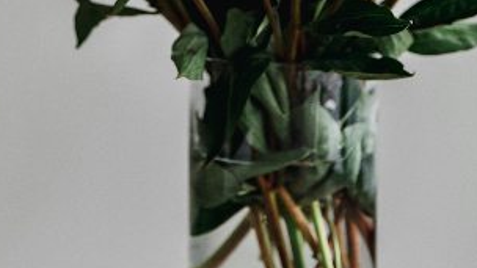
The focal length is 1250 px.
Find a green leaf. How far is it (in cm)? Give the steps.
Location: (237, 174)
Endpoints: (193, 191), (308, 148)
Apparent size = √((308 - 193)² + (191 - 148)²) = 123 px
True size ≈ 8.1 cm
Distance from the camera = focal length · true size / apparent size = 1250 · 8.1 / 123 = 82.3 cm
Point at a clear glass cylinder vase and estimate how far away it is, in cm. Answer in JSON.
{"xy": [281, 212], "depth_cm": 82.4}
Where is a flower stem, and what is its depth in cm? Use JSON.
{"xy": [280, 245], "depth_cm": 82.6}
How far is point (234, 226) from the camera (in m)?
0.835
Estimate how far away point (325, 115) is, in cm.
81.8
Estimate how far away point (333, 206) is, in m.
0.831
